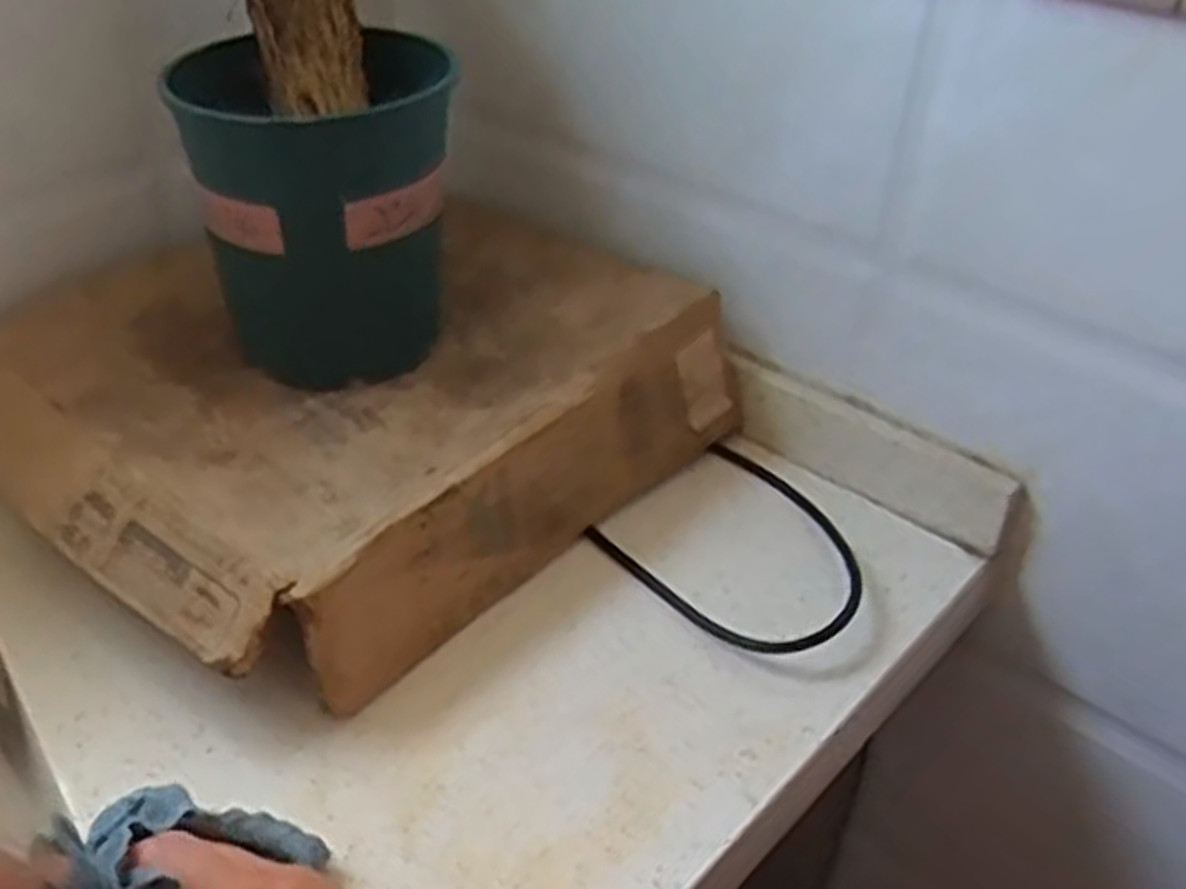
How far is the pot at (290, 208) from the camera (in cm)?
68.4
